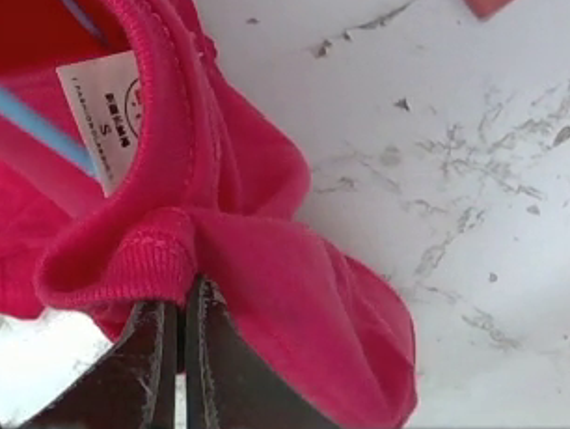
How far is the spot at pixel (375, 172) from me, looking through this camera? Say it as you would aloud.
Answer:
Forty-five centimetres
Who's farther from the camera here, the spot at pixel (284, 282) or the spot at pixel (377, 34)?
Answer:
The spot at pixel (377, 34)
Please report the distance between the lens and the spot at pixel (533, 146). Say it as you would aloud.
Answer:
Forty-six centimetres
